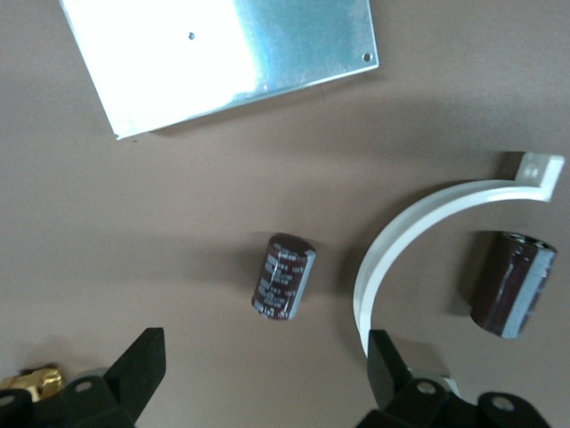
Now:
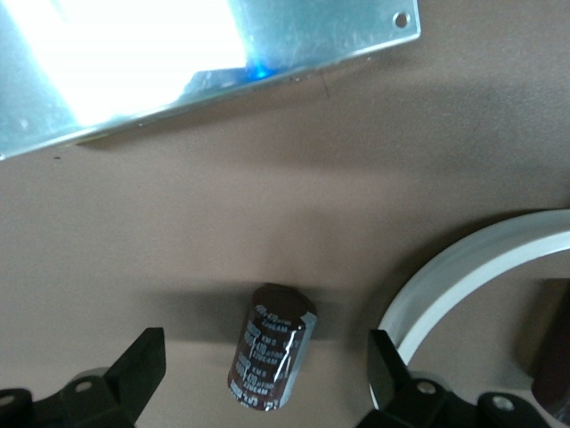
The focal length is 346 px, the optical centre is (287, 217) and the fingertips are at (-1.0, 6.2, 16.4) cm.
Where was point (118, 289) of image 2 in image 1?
[172, 237]
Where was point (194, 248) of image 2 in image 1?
[228, 207]
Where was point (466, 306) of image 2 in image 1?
[420, 247]
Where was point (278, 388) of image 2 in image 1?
[288, 303]
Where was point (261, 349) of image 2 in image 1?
[277, 273]
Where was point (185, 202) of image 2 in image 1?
[223, 174]
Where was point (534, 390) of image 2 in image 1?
[472, 315]
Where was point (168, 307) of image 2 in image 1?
[208, 252]
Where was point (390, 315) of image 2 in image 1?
[368, 253]
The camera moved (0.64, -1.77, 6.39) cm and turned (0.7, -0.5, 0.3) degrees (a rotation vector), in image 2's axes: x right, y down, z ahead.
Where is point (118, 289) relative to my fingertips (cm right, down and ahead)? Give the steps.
In image 1: (172, 237)
Lens distortion: small
With the camera's turn undone = (172, 237) rotated by (-0.7, 0.5, -0.3) degrees = (175, 242)
Parallax in x = 175 - 118 = 57 px
Pixels from centre = 175 - 287 = -112 px
Depth = (focal length · move right - pixels from centre · move ahead) / parallax = (346 · 0.64 - (-112) · 6.39) / 57 = (221.44 - (-715.68)) / 57 = 937.12 / 57 = 16.4 cm
Right of the camera = (x - centre x) · depth / focal length = (118 - 287) · 16.4 / 346 = -8.0 cm
Down from the camera = (y - centre y) · depth / focal length = (289 - 217) · 16.4 / 346 = 3.4 cm
Offset = (right, down, depth) - fingertips = (-8.0, 3.4, 16.4) - (-1.0, 6.2, 16.4) = (-7.0, -2.8, 0.0) cm
Between the fingers? no
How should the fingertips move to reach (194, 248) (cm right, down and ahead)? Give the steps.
In image 1: (228, 207)
Lens distortion: small
With the camera's turn undone = (228, 207) rotated by (-0.7, 0.5, -0.3) degrees = (231, 212)
Parallax in x = 231 - 194 = 37 px
Pixels from centre = 231 - 287 = -56 px
Depth = (focal length · move right - pixels from centre · move ahead) / parallax = (346 · 0.64 - (-56) · 6.39) / 37 = (221.44 - (-357.84)) / 37 = 579.28 / 37 = 15.7 cm
Right of the camera = (x - centre x) · depth / focal length = (194 - 287) · 15.7 / 346 = -4.2 cm
Down from the camera = (y - centre y) · depth / focal length = (248 - 217) · 15.7 / 346 = 1.4 cm
Offset = (right, down, depth) - fingertips = (-4.2, 1.4, 15.7) - (-1.0, 6.2, 16.4) = (-3.2, -4.8, -0.7) cm
Between the fingers? no
